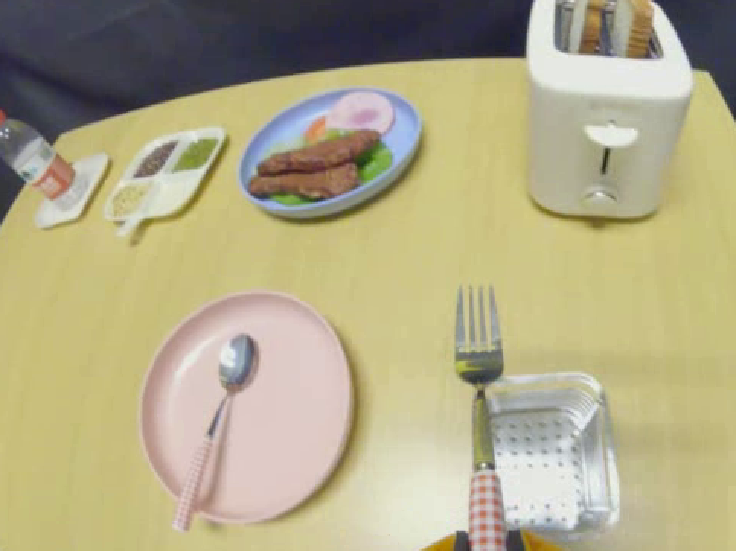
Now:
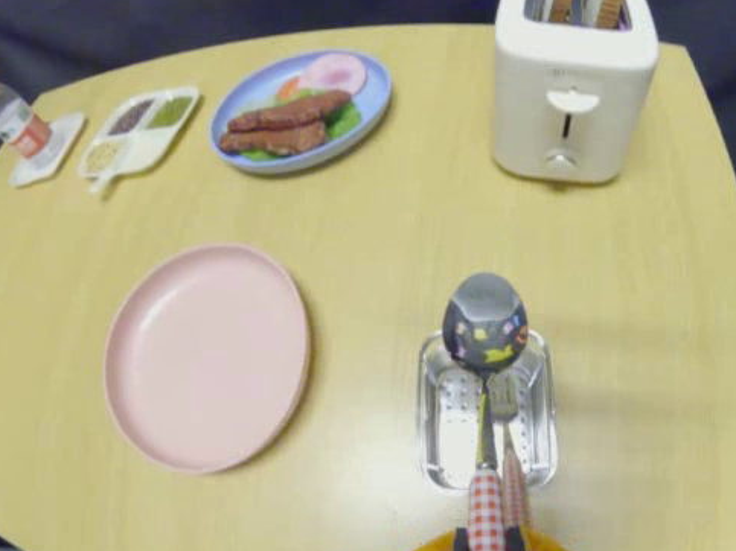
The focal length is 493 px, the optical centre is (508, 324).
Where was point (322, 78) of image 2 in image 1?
[349, 117]
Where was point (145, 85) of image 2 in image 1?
[169, 126]
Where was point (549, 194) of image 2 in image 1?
[589, 230]
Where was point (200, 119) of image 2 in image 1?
[227, 161]
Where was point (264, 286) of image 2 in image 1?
[302, 333]
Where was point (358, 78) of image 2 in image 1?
[387, 117]
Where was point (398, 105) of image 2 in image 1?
[429, 144]
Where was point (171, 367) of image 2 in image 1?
[210, 414]
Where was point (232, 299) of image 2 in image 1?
[271, 344]
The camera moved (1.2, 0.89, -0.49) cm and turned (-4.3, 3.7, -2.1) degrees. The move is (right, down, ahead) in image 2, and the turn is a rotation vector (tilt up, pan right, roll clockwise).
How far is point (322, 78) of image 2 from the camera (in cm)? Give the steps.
In image 1: (349, 117)
Lens distortion: too large to triangulate
Estimated depth ≈ 46.5 cm
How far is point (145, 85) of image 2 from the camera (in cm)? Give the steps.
In image 1: (169, 126)
Lens distortion: too large to triangulate
Estimated depth ≈ 48.8 cm
